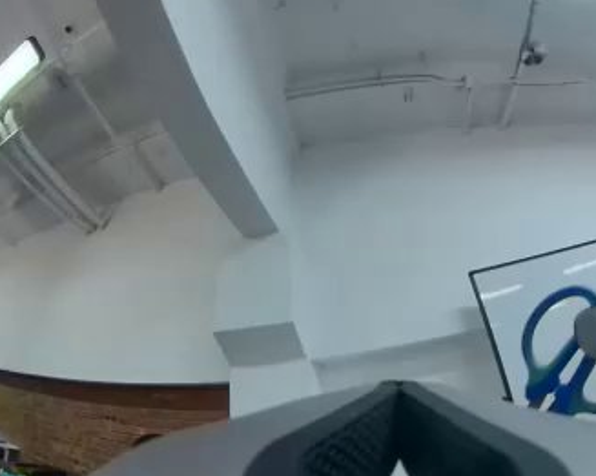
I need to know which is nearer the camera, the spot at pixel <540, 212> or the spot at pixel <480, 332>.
Of the spot at pixel <540, 212> and the spot at pixel <480, 332>, the camera is closer to the spot at pixel <480, 332>.

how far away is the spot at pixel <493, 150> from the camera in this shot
The spot at pixel <493, 150> has a depth from the camera of 1.66 metres.

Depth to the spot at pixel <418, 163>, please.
The range from the camera to the spot at pixel <418, 163> is 1.78 metres.

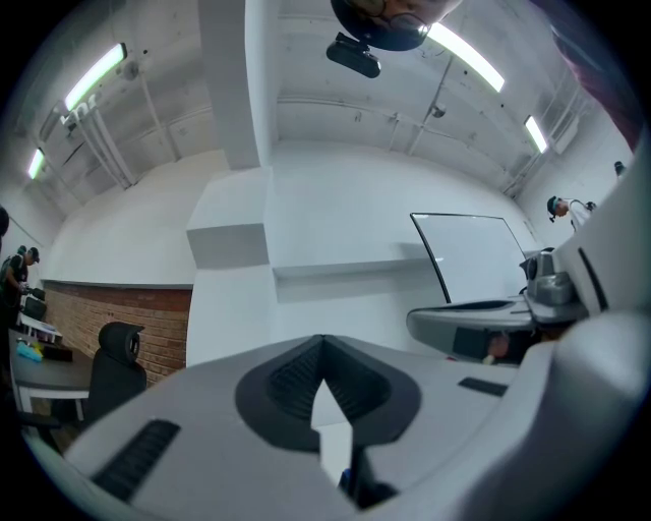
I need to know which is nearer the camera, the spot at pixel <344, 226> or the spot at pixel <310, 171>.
Of the spot at pixel <344, 226> and the spot at pixel <310, 171>, the camera is closer to the spot at pixel <344, 226>.

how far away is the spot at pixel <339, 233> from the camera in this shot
The spot at pixel <339, 233> has a depth from the camera of 0.89 metres.

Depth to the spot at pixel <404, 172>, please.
The range from the camera to the spot at pixel <404, 172> is 1.44 metres.

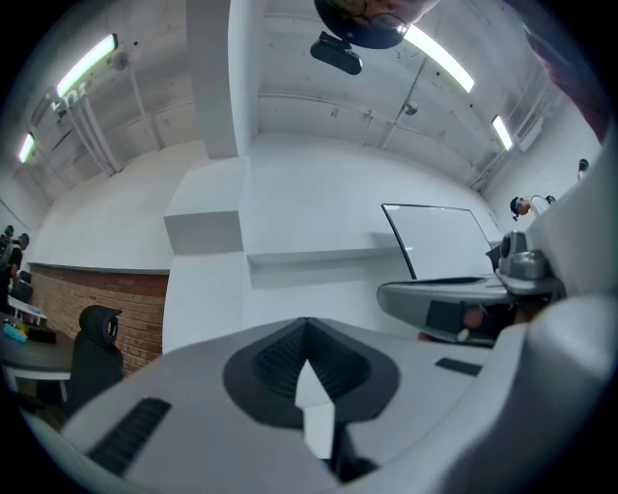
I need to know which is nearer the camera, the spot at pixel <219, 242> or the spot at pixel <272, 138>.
Of the spot at pixel <219, 242> and the spot at pixel <272, 138>, the camera is closer to the spot at pixel <219, 242>.

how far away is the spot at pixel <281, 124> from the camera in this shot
The spot at pixel <281, 124> has a depth from the camera of 1.42 metres.

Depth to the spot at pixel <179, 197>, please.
The range from the camera to the spot at pixel <179, 197> is 0.60 metres.

